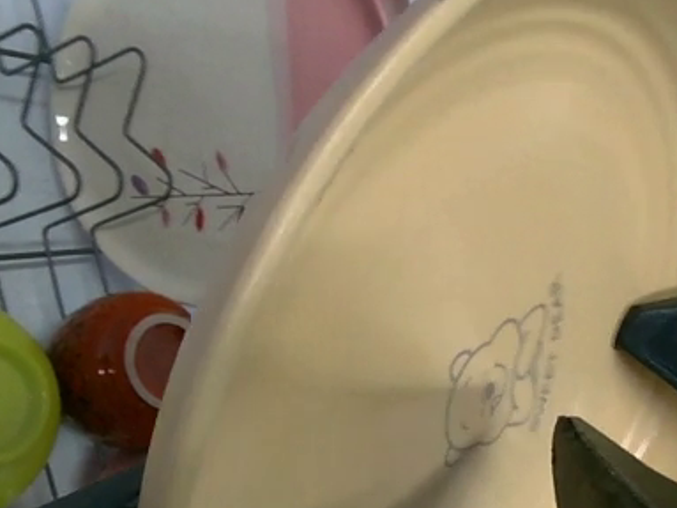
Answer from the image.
<question>Does moving the twig drawing at (x=198, y=195) to where the plate at (x=449, y=376) is mean moving it farther from the camera or closer to the camera?
[a] closer
[b] farther</question>
<answer>[a] closer</answer>
<question>The twig drawing at (x=198, y=195) stays where it is. Does the plate at (x=449, y=376) need to be moved left or right to reach it?
[a] left
[b] right</question>
<answer>[a] left</answer>
<question>Direction in the image for moving the twig drawing at (x=198, y=195) to the plate at (x=449, y=376)? Choose up or down.
[a] up
[b] down</question>
<answer>[b] down</answer>
